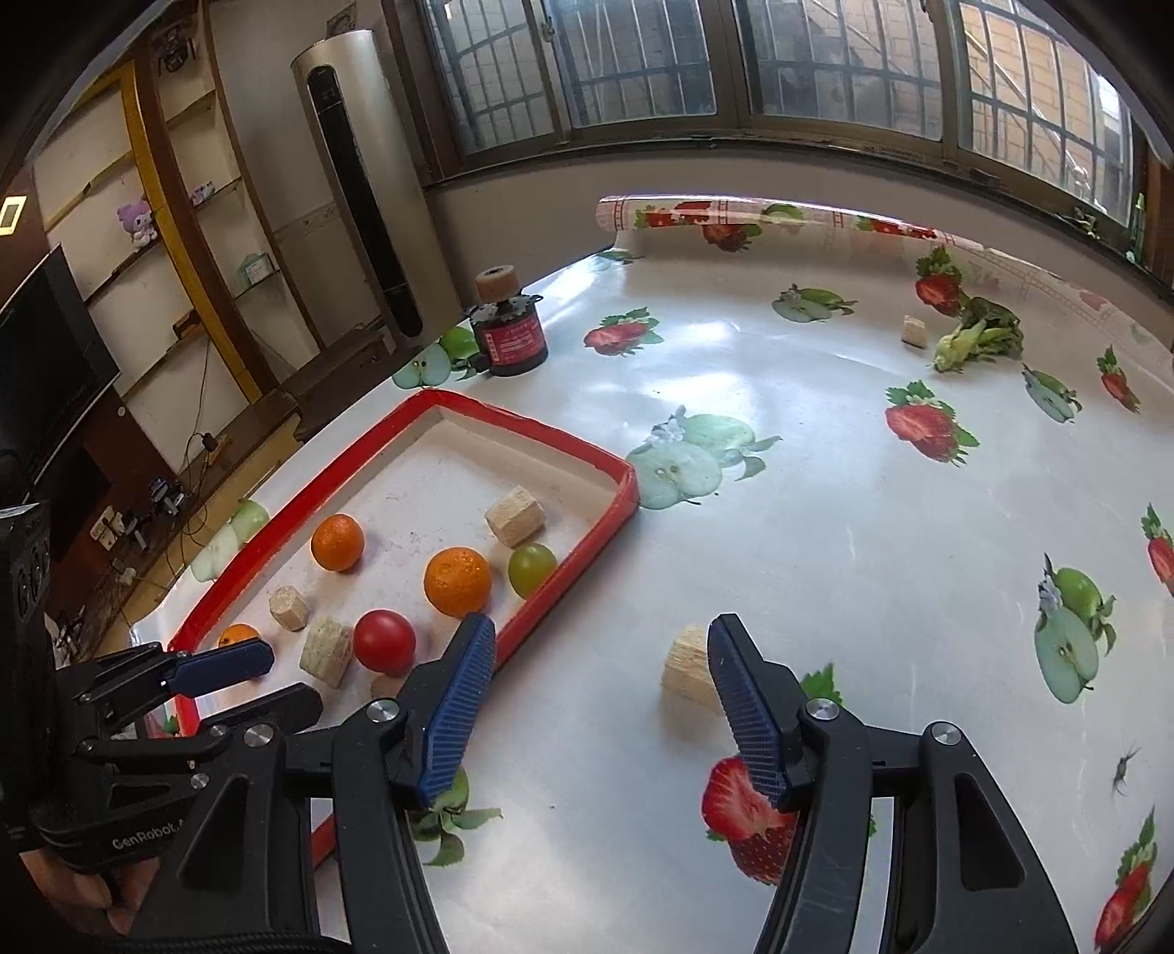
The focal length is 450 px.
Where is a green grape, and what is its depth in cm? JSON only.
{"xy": [530, 567], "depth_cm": 20.7}
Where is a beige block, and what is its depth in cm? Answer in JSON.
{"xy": [690, 666], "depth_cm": 16.3}
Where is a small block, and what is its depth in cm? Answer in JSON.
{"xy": [914, 332], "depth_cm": 30.6}
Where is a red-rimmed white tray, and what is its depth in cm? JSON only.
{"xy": [422, 489], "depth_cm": 29.0}
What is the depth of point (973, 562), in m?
0.18
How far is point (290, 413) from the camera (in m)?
1.41
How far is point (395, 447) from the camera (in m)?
0.32
